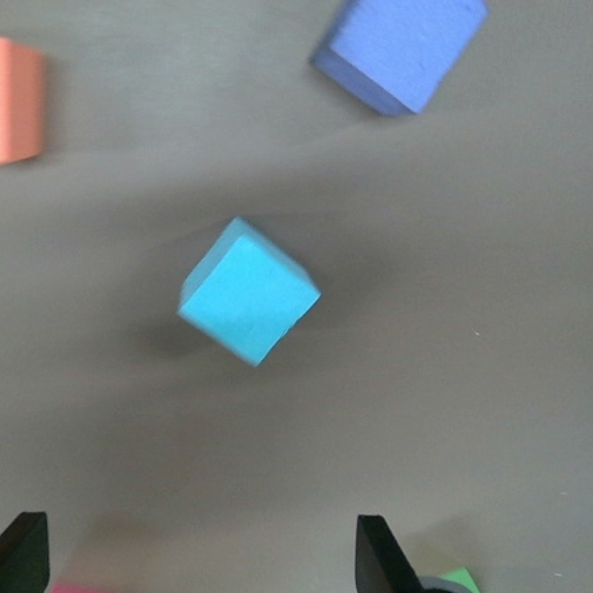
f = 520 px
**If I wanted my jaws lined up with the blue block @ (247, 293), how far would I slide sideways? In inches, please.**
right by 0.6 inches

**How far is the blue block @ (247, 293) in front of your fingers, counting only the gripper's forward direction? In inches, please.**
5.9 inches

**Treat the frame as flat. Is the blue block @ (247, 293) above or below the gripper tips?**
above

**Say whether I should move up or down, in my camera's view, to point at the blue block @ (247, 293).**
up

